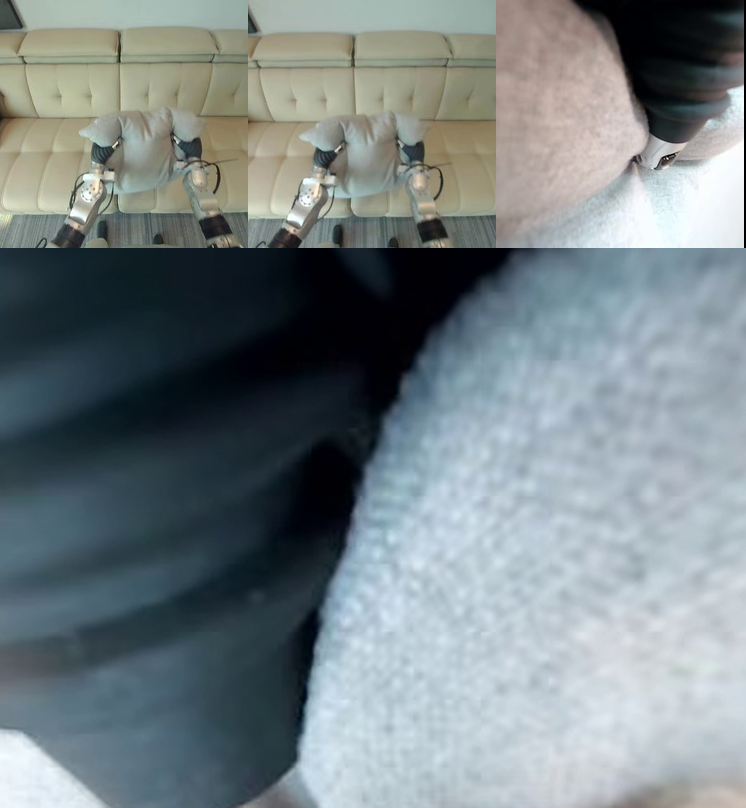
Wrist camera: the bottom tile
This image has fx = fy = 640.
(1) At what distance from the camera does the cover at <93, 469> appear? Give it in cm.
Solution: Roughly 5.0 cm.
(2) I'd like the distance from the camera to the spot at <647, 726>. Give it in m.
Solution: Roughly 0.058 m.
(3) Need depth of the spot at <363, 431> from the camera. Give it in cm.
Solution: Roughly 7.4 cm.
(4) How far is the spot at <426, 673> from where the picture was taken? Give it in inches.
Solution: Roughly 2.8 in.
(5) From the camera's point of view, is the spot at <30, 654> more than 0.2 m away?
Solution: No.
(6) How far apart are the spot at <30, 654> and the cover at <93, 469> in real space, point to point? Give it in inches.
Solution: Roughly 1.2 in.
